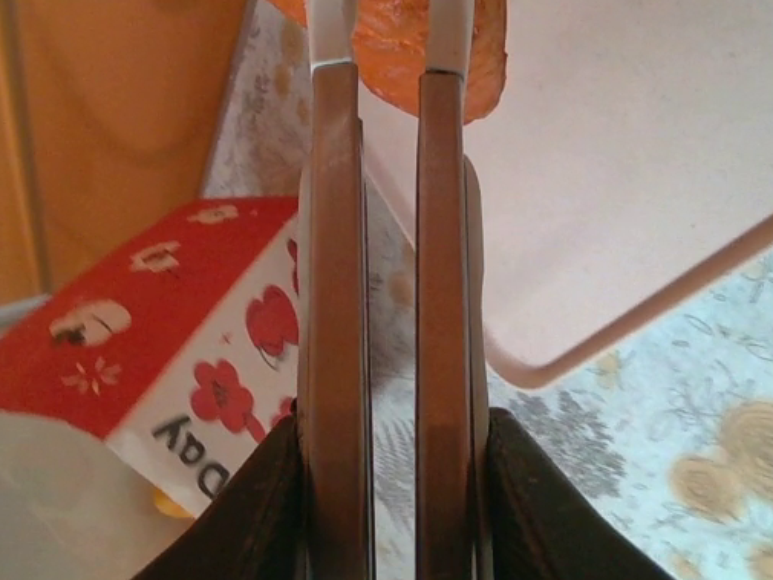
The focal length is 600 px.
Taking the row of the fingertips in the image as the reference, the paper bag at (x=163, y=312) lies above it.
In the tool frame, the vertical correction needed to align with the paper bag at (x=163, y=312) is 10.1 cm down.
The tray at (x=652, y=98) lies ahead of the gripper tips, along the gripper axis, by 16.9 cm.
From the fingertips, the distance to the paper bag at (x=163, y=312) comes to 24.2 cm.
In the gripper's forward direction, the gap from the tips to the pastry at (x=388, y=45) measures 8.3 cm.
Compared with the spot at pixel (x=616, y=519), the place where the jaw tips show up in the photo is higher.
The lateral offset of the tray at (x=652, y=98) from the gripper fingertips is 10.8 cm right.
